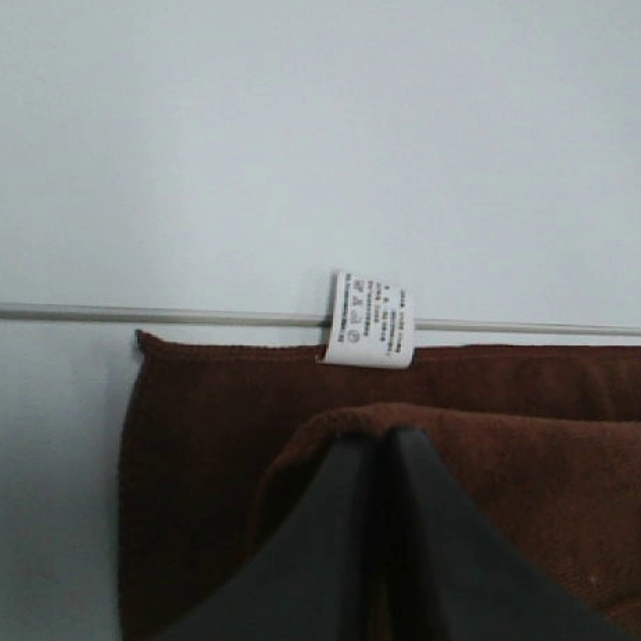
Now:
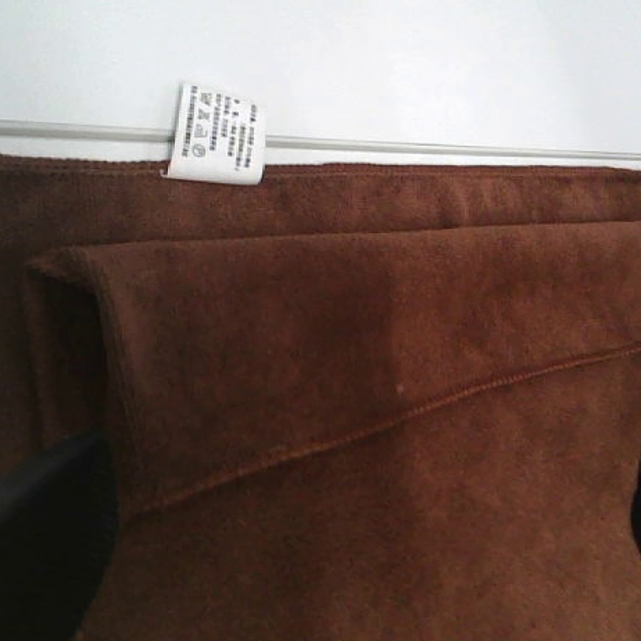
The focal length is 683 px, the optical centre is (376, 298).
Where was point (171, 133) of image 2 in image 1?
[325, 319]
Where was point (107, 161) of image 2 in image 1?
[267, 347]
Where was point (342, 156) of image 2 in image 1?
[479, 337]
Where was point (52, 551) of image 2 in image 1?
on the gripper
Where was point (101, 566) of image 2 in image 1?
on the gripper
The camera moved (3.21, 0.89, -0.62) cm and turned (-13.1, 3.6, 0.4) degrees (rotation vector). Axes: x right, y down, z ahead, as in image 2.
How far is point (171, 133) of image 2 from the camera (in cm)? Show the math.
Same point in image 1: (325, 319)
Lens distortion: small
With the camera's turn undone = (325, 319) rotated by (13.1, -3.6, -0.4) degrees = (280, 161)
Disparity in x = 280 - 171 = 109 px
Pixels from centre = 280 - 376 = -96 px
Depth = (focal length × move right - pixels from centre × move ahead) / disparity = (683 × 3.21 - (-96) × (-0.62)) / 109 = (2192.43 - 59.52) / 109 = 2132.91 / 109 = 19.6 cm
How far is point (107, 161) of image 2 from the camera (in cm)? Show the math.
Same point in image 1: (267, 347)
Lens distortion: small
With the camera's turn undone = (267, 347) rotated by (13.1, -3.6, -0.4) degrees = (221, 190)
Disparity in x = 221 - 107 = 114 px
Pixels from centre = 221 - 376 = -155 px
Depth = (focal length × move right - pixels from centre × move ahead) / disparity = (683 × 3.21 - (-155) × (-0.62)) / 114 = (2192.43 - 96.1) / 114 = 2096.33 / 114 = 18.4 cm
